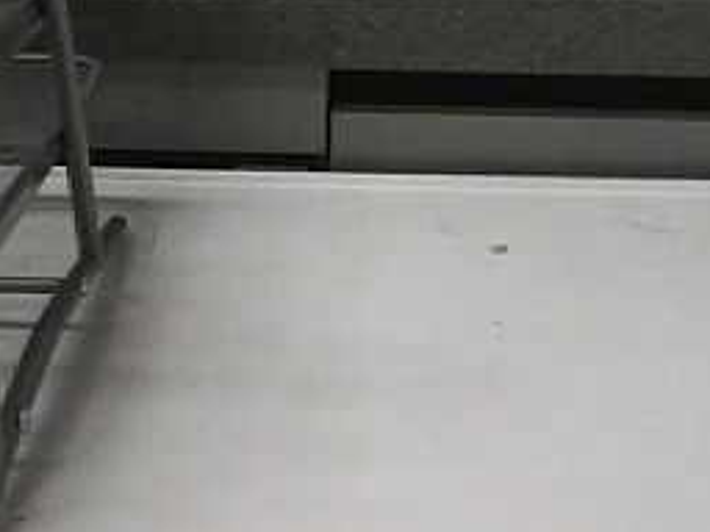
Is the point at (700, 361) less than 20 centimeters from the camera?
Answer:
no
